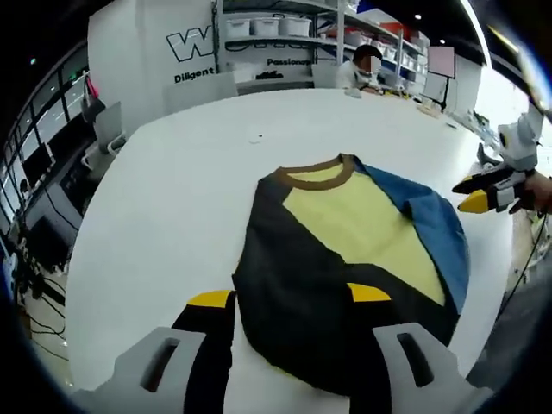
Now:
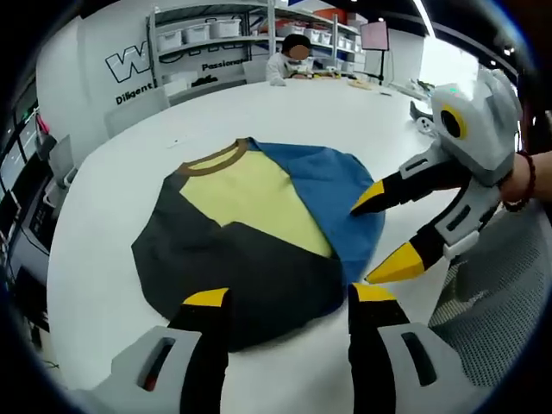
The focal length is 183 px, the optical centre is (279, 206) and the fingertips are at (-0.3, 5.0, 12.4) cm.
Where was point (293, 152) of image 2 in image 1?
[401, 185]
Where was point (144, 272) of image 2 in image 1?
[256, 314]
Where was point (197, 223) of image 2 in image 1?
[314, 254]
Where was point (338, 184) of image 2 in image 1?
[445, 233]
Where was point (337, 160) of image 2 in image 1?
[441, 206]
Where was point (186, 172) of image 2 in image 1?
[287, 181]
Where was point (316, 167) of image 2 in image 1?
[429, 212]
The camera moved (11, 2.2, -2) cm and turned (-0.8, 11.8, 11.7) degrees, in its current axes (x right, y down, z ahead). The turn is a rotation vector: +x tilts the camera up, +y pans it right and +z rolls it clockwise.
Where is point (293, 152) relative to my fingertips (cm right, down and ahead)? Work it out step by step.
Same point in image 1: (401, 185)
Lens distortion: too large to triangulate
Estimated depth ~ 30.9 cm
Right of the camera ~ 2.4 cm
Down from the camera ~ -9.5 cm
From the fingertips = (right, down, depth) - fingertips = (2.4, -9.5, 30.9) - (-0.3, 5.0, 12.4) = (2.7, -14.5, 18.5) cm
If I closed now, would that point be between the fingertips? no
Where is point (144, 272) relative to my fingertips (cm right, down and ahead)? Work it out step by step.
Same point in image 1: (256, 314)
Lens distortion: too large to triangulate
Estimated depth ~ 14.1 cm
Right of the camera ~ -13.9 cm
Down from the camera ~ 6.7 cm
From the fingertips = (right, down, depth) - fingertips = (-13.9, 6.7, 14.1) - (-0.3, 5.0, 12.4) = (-13.6, 1.7, 1.7) cm
If I closed now, would that point be between the fingertips? no
